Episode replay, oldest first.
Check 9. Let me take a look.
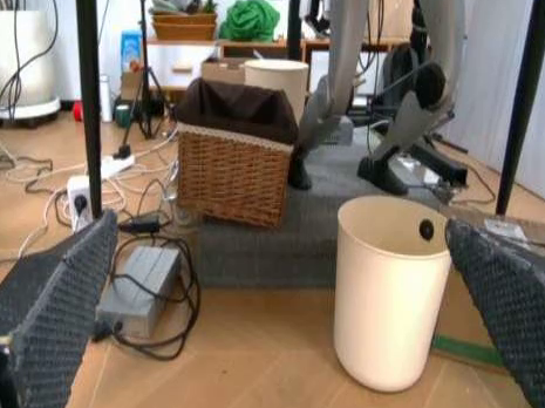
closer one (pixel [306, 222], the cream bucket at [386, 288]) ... The cream bucket at [386, 288]
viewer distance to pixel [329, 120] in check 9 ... 113.9 cm
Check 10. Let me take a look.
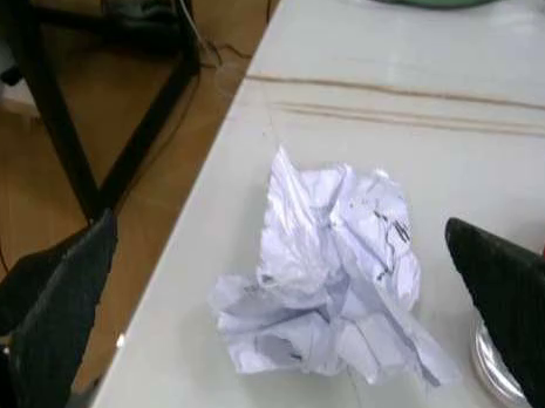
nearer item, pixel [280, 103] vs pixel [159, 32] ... Pixel [280, 103]
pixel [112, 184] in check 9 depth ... 157.8 cm
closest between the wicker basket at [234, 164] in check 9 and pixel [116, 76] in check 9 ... The wicker basket at [234, 164] in check 9
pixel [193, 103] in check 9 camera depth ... 111.6 cm
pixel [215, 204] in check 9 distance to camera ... 104.3 cm
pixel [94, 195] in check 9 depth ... 106.0 cm
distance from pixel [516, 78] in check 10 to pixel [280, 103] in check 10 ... 21.2 cm
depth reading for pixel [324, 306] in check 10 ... 20.3 cm
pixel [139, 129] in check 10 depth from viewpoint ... 140.0 cm
